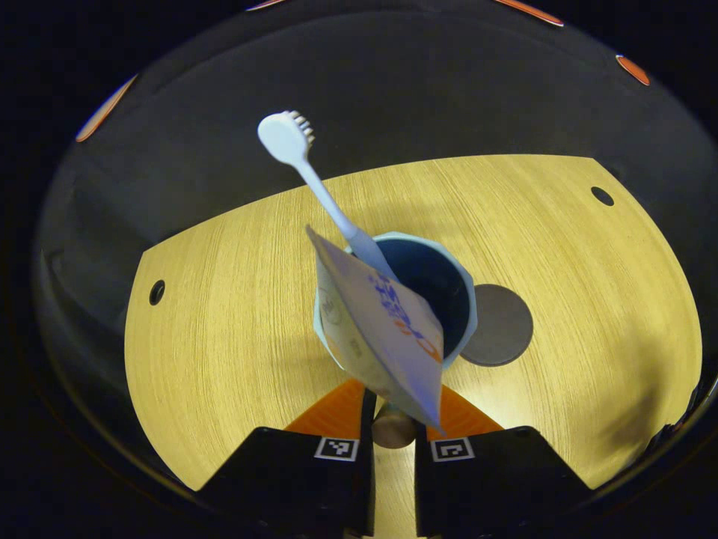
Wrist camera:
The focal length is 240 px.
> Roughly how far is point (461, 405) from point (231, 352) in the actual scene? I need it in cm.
32.5 cm
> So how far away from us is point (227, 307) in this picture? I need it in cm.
33.6 cm
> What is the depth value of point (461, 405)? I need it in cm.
8.6 cm
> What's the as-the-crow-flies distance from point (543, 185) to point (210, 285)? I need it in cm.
63.5 cm
